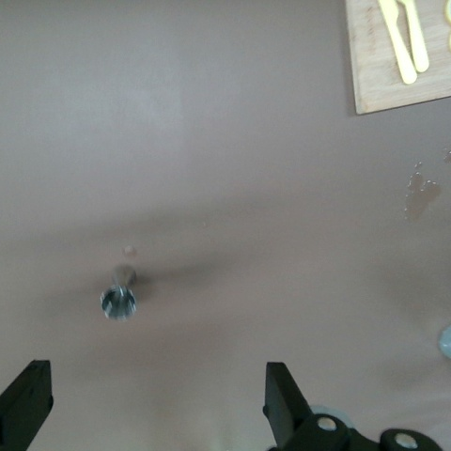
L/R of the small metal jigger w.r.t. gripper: left
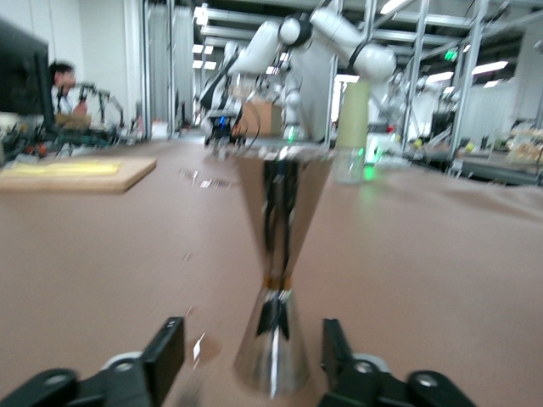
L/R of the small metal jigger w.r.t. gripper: right
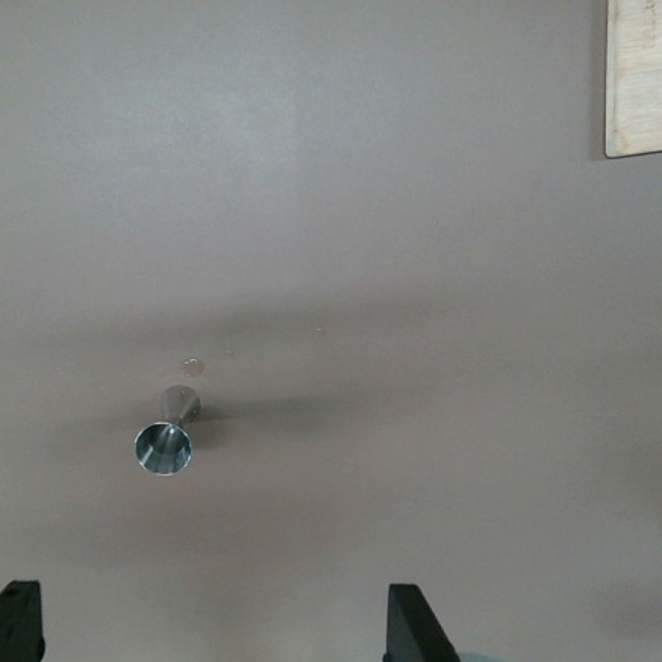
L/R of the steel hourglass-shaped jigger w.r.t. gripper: left
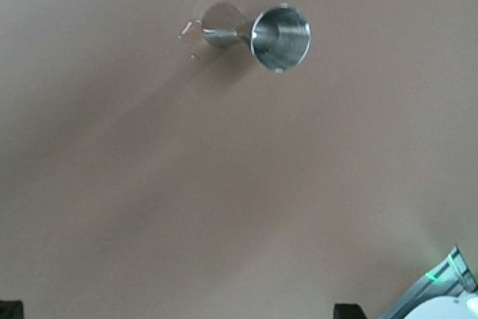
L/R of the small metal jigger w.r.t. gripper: right
